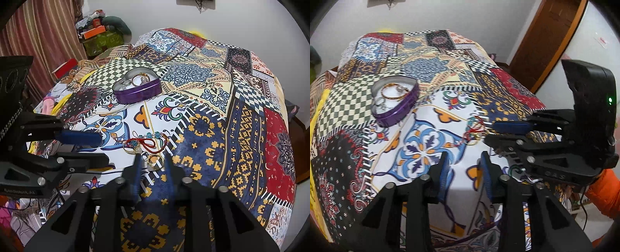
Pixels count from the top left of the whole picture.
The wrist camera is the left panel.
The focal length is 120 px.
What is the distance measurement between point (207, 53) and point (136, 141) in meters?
0.608

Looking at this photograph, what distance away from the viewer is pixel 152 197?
0.305 feet

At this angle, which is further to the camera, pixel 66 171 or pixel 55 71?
pixel 55 71

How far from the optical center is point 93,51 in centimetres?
129.0

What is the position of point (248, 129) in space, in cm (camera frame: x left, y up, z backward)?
(-16.6, -0.2, -15.4)

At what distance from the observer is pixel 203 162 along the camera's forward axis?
0.373 feet

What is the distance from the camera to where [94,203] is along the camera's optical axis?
0.062 metres

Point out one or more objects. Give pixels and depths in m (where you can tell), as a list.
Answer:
- purple heart-shaped tin (136, 88): 0.211 m
- bedspread (242, 120): 0.166 m
- red cord bracelet (150, 143)

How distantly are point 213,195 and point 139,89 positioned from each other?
201 millimetres

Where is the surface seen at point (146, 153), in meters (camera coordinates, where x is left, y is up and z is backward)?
(0.005, -0.028, -0.132)

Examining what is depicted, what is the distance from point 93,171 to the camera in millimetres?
113

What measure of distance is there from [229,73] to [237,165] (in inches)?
12.38

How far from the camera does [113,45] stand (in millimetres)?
1307

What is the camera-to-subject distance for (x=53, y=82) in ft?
3.810

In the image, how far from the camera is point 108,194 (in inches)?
2.50

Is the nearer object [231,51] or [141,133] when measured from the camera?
[141,133]

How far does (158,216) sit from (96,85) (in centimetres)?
33.3

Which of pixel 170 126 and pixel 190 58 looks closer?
pixel 170 126
